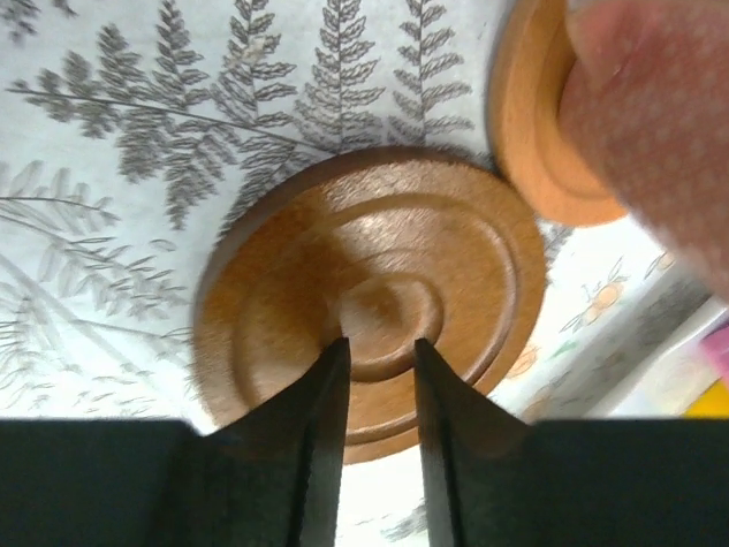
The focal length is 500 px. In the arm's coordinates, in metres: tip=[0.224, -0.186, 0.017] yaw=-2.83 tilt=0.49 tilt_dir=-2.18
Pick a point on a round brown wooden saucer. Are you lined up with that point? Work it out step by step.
Round brown wooden saucer: pixel (385, 252)
Going straight down, the gripper lands at: (382, 338)
Error right in the image ≈ 0.001 m
Error up in the image ≈ 0.031 m
Image right, in the arm's axes = (cos(yaw), sin(yaw)) = (cos(-2.83), sin(-2.83)) = (-0.952, -0.307)
Image up, in the arm's axes = (-sin(yaw), cos(yaw)) = (0.307, -0.952)
Move = error right × image right + error up × image up = 0.001 × (-0.952, -0.307) + 0.031 × (0.307, -0.952) = (0.009, -0.030) m
Goal = tip + move = (0.224, -0.186) + (0.009, -0.030) = (0.233, -0.216) m
Distance to move = √(0.009² + (-0.030)²) = 0.031 m
Lined up (within 0.02 m)? 0.031 ≥ 0.02, so no
